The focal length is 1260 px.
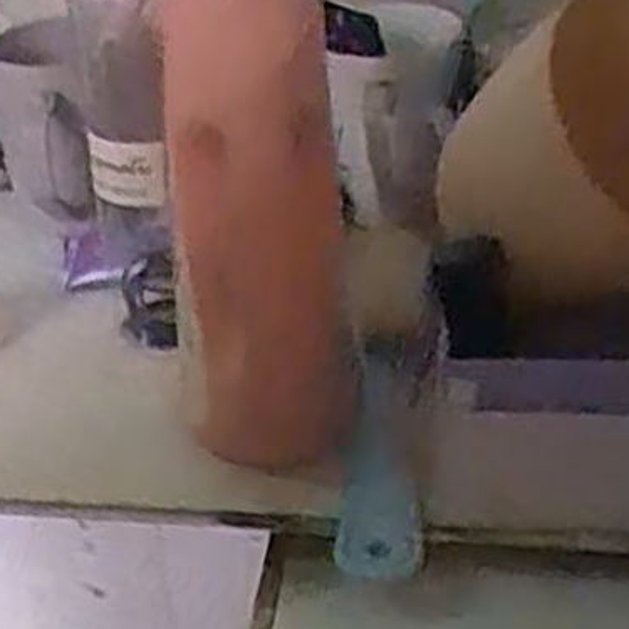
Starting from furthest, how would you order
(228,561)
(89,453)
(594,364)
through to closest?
(89,453)
(228,561)
(594,364)

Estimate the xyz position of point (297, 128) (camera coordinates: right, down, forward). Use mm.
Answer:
(-7, -73, 502)

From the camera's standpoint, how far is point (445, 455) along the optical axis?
0.456 meters

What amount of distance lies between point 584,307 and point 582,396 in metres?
0.062

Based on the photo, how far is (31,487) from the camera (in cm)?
52.5

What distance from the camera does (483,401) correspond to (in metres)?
0.442

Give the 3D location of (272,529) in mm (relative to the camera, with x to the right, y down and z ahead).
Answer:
(-16, 82, 477)

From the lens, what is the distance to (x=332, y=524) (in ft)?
1.550

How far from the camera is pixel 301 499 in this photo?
18.88 inches

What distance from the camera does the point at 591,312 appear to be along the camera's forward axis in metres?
0.485

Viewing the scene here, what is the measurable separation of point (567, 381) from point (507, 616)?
92 millimetres

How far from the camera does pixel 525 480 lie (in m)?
0.457

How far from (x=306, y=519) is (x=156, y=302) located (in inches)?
6.69

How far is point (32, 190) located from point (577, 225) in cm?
32.2

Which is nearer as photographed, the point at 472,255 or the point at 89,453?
the point at 472,255

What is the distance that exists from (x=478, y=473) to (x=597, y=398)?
0.171 ft

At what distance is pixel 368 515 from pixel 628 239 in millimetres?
147

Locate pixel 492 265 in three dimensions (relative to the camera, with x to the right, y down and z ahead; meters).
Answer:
(0.066, -0.018, 0.479)

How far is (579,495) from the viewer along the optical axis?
455mm

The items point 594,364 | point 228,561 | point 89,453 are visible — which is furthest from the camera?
point 89,453

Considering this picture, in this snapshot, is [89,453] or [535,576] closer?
[535,576]

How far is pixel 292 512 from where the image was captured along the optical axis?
47.8 cm

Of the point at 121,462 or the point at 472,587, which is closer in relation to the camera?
the point at 472,587
